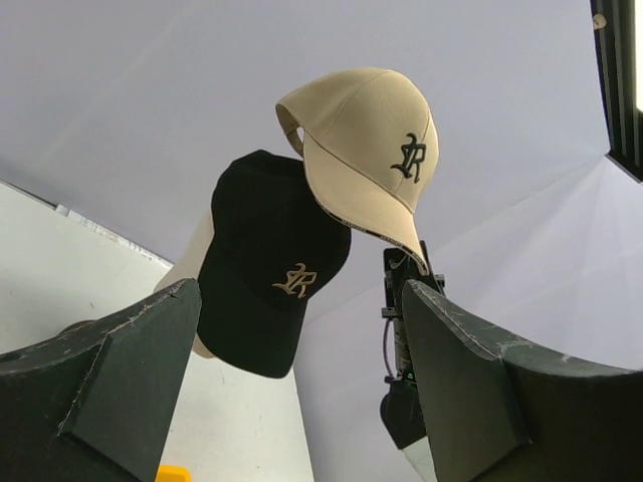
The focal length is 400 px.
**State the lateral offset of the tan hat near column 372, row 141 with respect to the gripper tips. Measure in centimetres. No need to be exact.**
My estimate is 6cm right.

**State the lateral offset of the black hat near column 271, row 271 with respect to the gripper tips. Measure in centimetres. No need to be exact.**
My estimate is 4cm left.

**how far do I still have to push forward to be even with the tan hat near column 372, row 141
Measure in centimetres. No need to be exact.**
Estimated 24cm.

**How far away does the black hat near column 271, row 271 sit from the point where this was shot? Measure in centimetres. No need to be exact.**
Roughly 42cm from the viewpoint.

